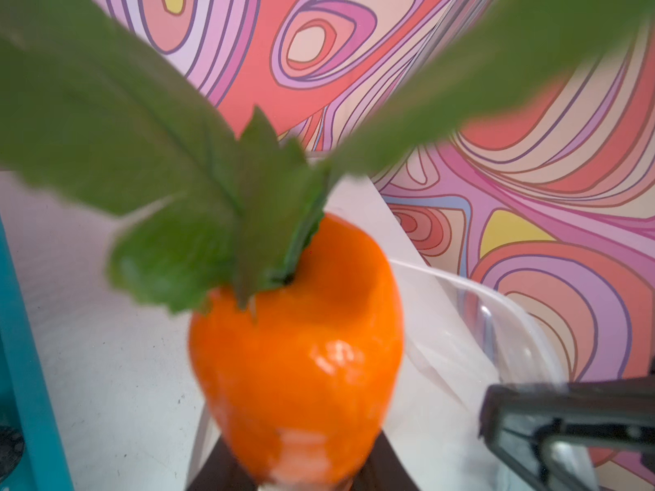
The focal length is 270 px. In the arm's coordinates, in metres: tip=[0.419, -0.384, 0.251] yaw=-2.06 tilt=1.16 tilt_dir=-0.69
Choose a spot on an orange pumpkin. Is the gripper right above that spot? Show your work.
Orange pumpkin: at (302, 428)
Where the gripper would land: (298, 399)
Offset right in the picture ≈ -0.016 m
Offset up in the picture ≈ -0.012 m
Picture right, in the arm's axes = (cos(yaw), sin(yaw)) = (cos(-2.06), sin(-2.06)) = (-0.470, -0.883)
Picture up, in the arm's axes = (-sin(yaw), cos(yaw)) = (0.883, -0.470)
Move = offset right · picture right + offset up · picture up = -0.016 · (-0.470, -0.883) + (-0.012) · (0.883, -0.470) = (-0.003, 0.020) m
New position = tip + move = (0.419, -0.384) + (-0.003, 0.020) = (0.416, -0.364) m
Distance to move = √((-0.003)² + 0.020²) = 0.02022 m
Lined up (within 0.02 m)? 0.02022 ≥ 0.02, so no
